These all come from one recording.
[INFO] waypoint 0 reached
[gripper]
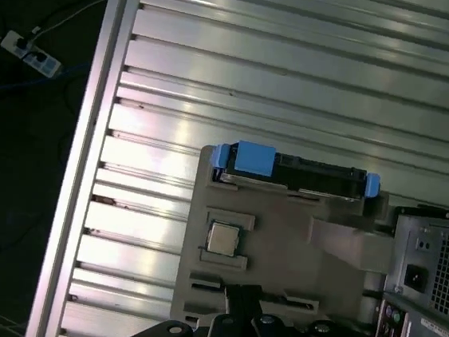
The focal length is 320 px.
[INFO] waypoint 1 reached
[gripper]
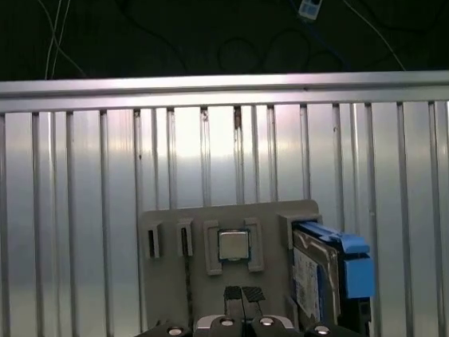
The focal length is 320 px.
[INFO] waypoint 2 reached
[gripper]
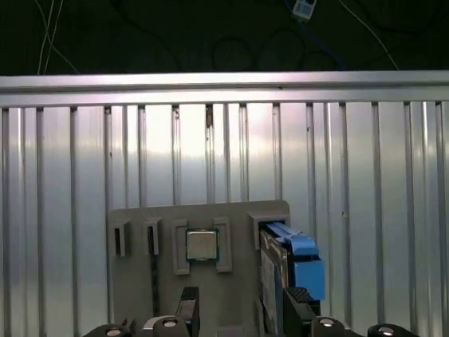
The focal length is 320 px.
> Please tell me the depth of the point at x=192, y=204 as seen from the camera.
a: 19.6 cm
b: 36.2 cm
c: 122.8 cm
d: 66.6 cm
b
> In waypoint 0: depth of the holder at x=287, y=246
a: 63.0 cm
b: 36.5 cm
b
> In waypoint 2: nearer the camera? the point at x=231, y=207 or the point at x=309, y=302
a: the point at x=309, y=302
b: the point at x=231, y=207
a
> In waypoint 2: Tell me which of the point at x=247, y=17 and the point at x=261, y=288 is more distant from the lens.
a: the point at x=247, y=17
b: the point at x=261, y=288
a
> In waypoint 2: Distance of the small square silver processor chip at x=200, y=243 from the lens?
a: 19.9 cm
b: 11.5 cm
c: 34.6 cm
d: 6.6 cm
c
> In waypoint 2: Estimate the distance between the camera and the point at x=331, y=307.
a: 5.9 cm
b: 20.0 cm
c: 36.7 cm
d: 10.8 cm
c
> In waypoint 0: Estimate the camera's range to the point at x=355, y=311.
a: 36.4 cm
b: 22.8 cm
a
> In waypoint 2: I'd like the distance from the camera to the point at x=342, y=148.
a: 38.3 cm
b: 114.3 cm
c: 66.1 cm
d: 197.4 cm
a
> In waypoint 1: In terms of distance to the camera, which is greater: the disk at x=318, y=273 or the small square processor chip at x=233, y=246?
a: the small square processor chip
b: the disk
a
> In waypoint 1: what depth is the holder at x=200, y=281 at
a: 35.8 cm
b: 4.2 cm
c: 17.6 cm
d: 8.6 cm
a
